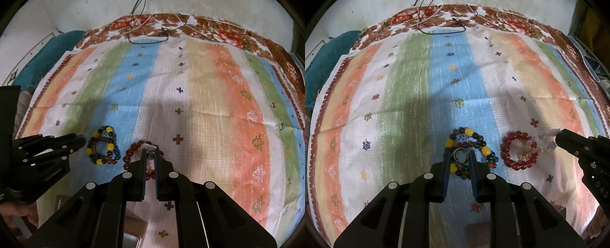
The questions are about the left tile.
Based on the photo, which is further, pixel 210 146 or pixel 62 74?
pixel 62 74

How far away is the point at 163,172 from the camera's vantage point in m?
0.083

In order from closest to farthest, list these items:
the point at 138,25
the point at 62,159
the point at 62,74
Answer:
the point at 62,159 → the point at 62,74 → the point at 138,25

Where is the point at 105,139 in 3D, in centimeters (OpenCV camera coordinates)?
(-9.2, 3.0, 21.9)

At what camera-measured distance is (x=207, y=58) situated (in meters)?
0.320

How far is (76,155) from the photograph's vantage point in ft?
0.684

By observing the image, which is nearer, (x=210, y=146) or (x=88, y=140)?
(x=210, y=146)

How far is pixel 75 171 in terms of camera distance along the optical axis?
0.191m

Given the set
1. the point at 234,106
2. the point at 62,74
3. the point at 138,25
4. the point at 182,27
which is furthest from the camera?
the point at 138,25

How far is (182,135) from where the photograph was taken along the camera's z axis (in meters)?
0.205

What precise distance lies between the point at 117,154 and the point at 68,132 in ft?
0.509

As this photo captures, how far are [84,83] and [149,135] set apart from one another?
0.286m

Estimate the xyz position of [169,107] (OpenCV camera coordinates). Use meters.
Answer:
(0.035, -0.034, 0.235)

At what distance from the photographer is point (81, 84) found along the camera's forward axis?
324mm

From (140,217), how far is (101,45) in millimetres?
687

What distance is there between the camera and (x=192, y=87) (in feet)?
0.836

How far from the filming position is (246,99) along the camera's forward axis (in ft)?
0.747

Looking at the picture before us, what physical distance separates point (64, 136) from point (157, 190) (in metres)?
0.167

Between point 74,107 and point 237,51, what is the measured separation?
0.678 meters

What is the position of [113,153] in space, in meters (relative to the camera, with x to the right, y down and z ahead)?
(-0.073, 0.054, 0.208)

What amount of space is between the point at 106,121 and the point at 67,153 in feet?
0.442

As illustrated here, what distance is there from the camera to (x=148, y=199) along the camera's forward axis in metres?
0.160
